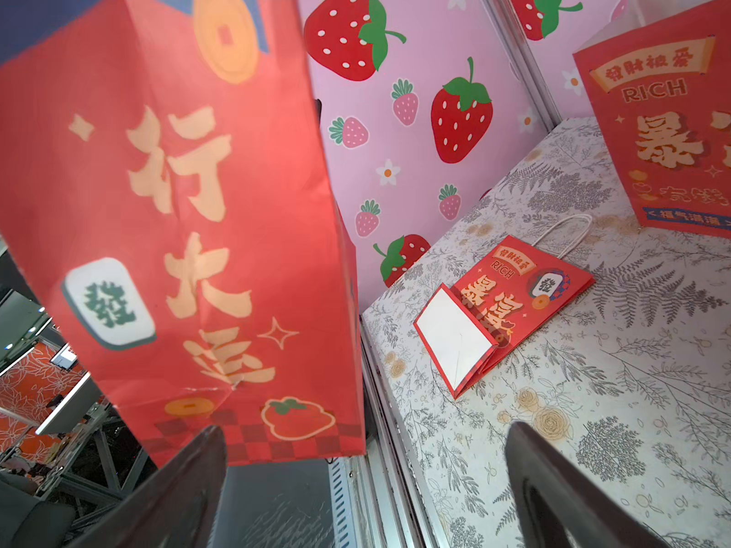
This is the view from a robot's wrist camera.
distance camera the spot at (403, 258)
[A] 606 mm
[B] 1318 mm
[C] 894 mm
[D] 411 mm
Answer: C
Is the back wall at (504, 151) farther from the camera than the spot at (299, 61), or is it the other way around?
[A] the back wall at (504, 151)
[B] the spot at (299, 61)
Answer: A
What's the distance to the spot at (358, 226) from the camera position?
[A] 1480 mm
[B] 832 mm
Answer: B
